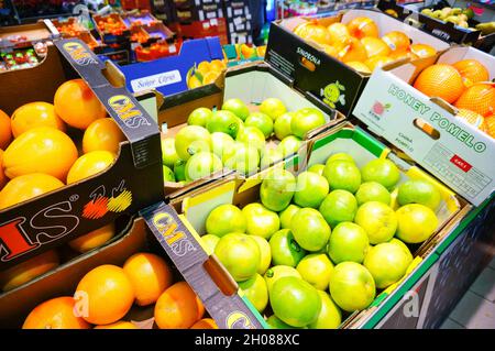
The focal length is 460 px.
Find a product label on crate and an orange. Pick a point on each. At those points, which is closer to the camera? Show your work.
Product label on crate: at (457, 171), depth ≈ 87.8 cm
Orange: at (55, 316), depth ≈ 62.7 cm
Comparison: 62.7 < 87.8
Closer to the camera: orange
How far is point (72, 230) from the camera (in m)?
0.65
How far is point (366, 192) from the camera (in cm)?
88.9
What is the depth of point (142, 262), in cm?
71.4
